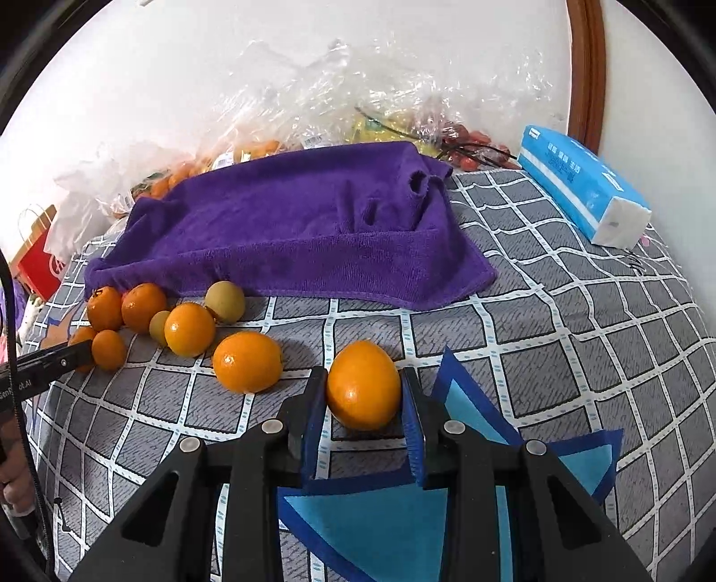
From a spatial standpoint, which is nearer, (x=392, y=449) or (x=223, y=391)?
(x=392, y=449)

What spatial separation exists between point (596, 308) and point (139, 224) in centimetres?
44.5

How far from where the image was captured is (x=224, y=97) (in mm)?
304

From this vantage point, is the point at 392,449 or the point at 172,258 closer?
the point at 392,449

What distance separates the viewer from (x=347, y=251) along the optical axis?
0.153 m

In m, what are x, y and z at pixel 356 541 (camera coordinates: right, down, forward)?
(-0.003, 0.090, 0.076)

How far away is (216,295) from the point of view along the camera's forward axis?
0.509 feet

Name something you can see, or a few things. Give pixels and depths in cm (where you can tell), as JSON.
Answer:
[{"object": "small orange", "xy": [363, 384], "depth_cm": 10.2}, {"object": "blue tissue pack", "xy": [581, 183], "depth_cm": 17.1}, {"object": "red bag", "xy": [38, 255]}]

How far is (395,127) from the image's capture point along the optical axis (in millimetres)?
306

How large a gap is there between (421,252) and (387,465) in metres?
0.108

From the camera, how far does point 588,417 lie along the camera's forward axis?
0.090 metres

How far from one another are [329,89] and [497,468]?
1.454 ft

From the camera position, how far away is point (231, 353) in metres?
0.119

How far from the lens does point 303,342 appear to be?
0.149 m

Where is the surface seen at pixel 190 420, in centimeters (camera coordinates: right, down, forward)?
(-9.4, 6.3, 11.9)

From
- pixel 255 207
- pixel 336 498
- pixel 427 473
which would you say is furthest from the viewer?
pixel 255 207

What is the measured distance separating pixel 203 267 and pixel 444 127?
316mm

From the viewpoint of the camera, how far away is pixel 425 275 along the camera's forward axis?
14.8 cm
